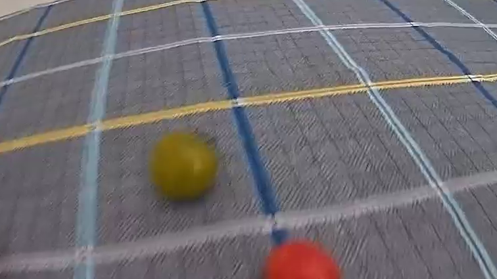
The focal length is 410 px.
From this vantage point, how far off is the green fruit at column 181, row 157? Reply in plain English.
=> Looks like 20.9 cm.
Measure the width of the green fruit at column 181, row 157 from the image. Reply in plain English.
=> My estimate is 3.6 cm.
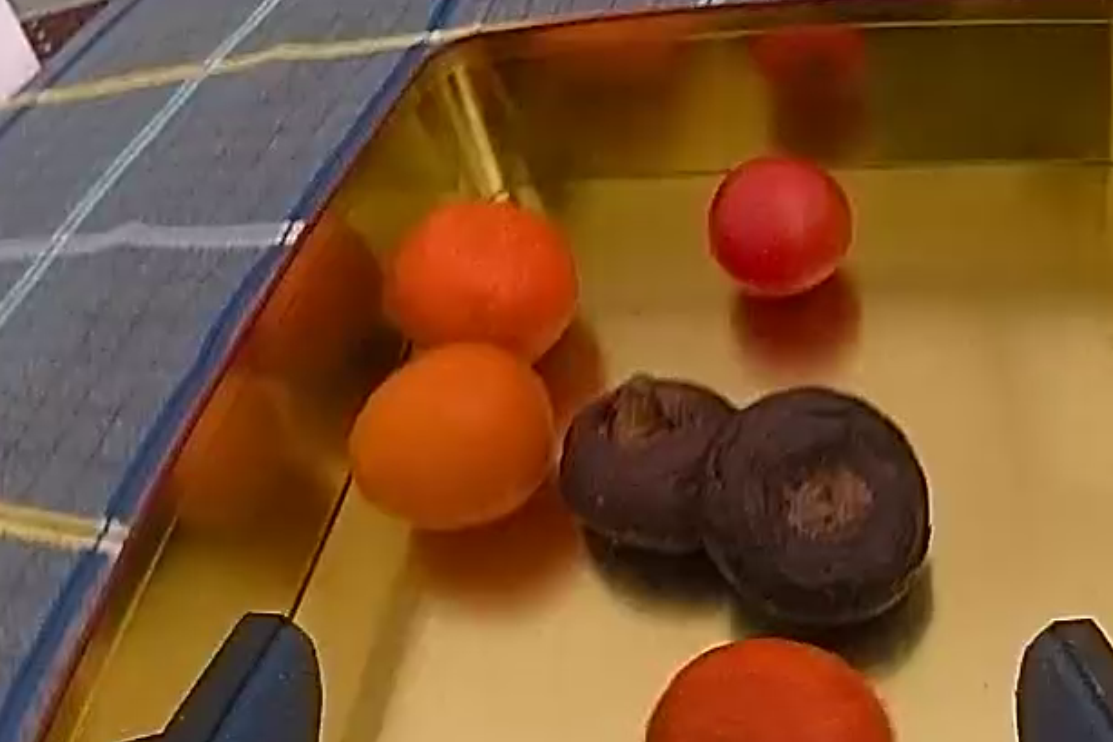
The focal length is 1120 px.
From this vantage point, how far off is the red tomato at column 773, row 211? Reply in plain English.
=> Looks like 23.2 cm.
Measure the width of the red tomato at column 773, row 211 from the image. Reply in plain English.
=> My estimate is 3.0 cm.
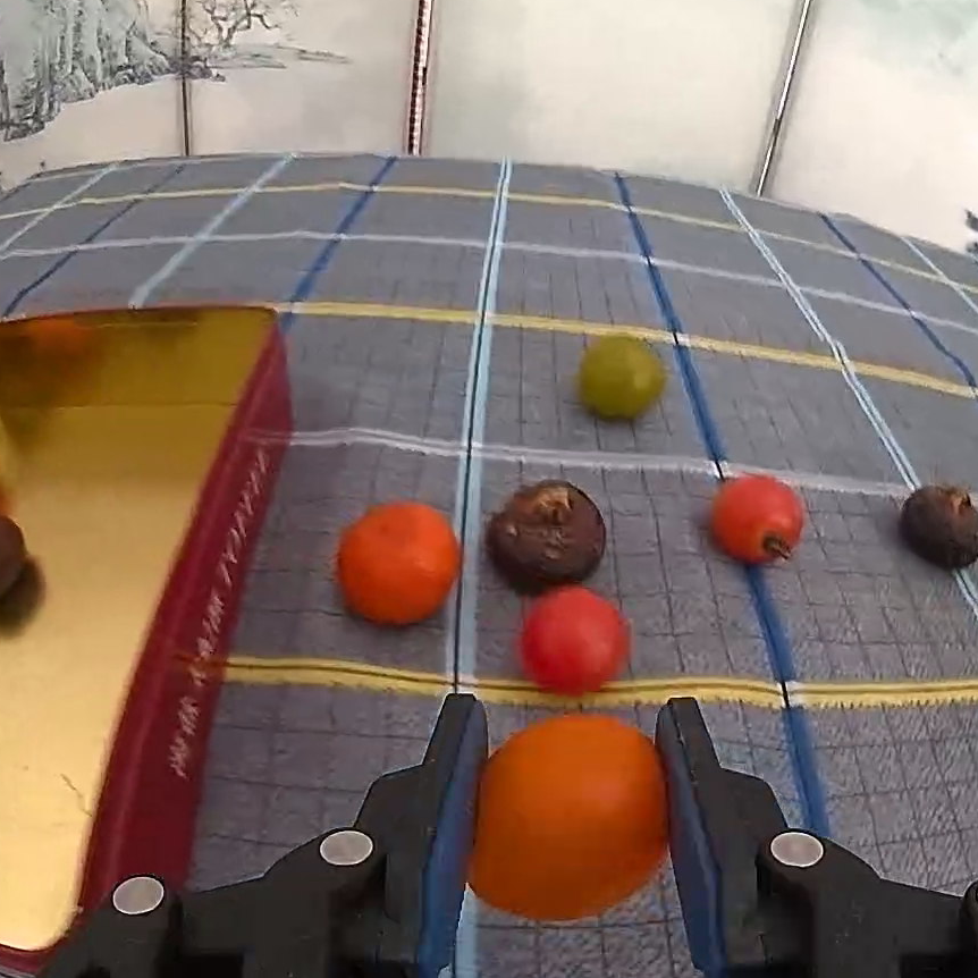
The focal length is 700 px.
From this vantage point, how far off is the green fruit at column 617, row 377? Reply in plain English.
=> Looks like 28.5 cm.
